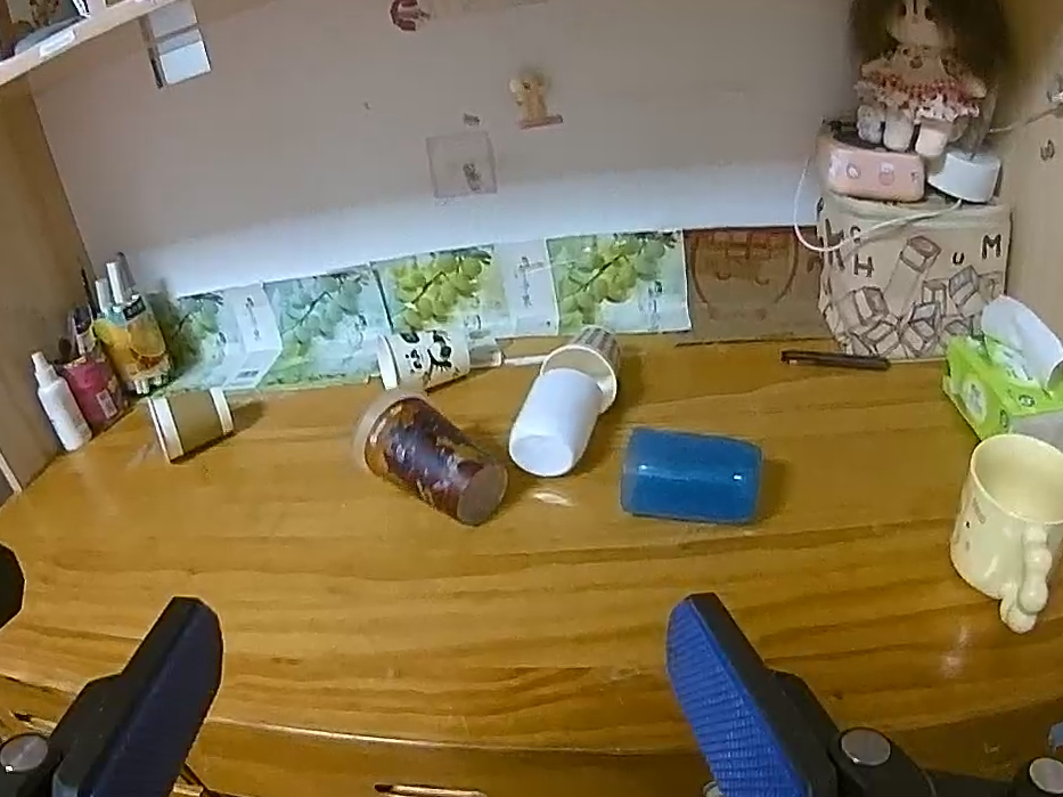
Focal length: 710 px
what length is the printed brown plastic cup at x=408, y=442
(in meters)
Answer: 0.132 m
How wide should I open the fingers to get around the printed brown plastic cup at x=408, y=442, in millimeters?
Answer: 63 mm
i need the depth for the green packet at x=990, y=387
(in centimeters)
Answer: 44.7 cm
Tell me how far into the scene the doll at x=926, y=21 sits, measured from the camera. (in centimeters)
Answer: 45.0 cm
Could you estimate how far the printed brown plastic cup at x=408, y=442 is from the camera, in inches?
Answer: 21.8 in
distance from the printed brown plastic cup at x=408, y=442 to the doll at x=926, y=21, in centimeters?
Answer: 60.5 cm
